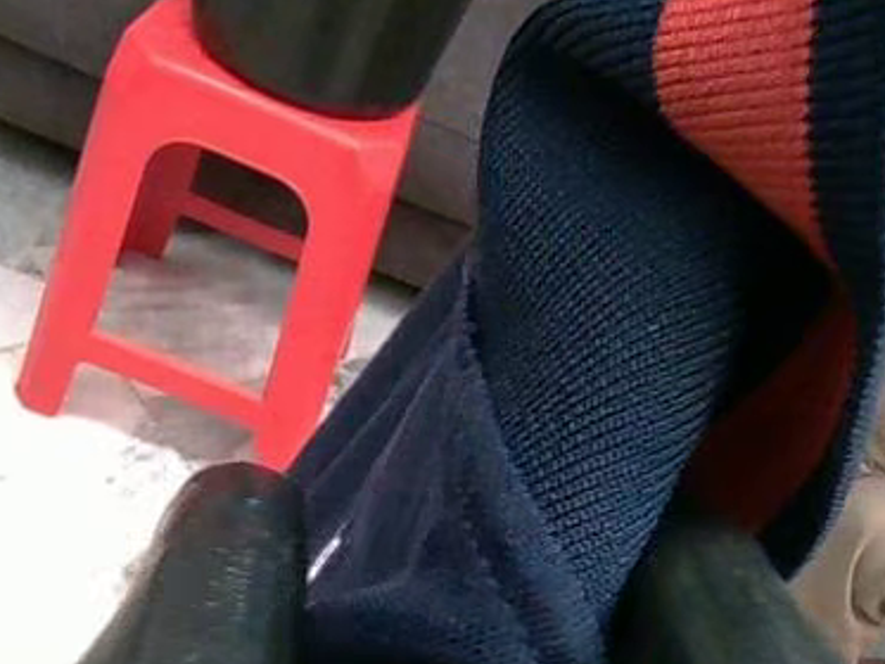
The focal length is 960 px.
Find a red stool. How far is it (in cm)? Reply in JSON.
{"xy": [172, 103], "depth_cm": 83.7}
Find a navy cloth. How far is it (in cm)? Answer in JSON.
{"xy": [492, 475], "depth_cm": 7.3}
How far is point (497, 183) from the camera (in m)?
0.08
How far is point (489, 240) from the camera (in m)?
0.08
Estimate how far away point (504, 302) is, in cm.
7.7
